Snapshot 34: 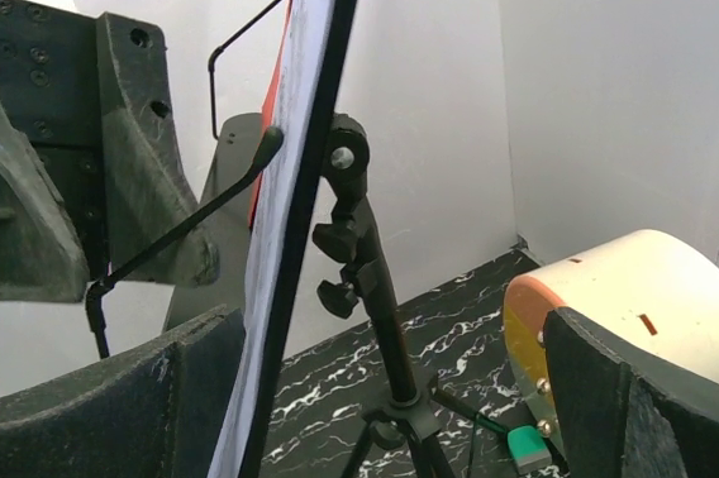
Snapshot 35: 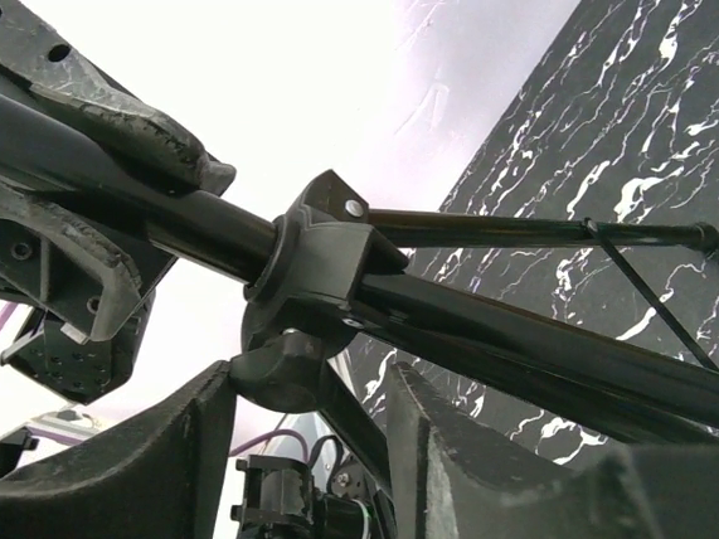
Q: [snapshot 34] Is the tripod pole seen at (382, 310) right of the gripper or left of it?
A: Pretty sure it's left.
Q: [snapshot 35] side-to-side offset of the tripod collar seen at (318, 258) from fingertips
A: Should be 4mm to the right.
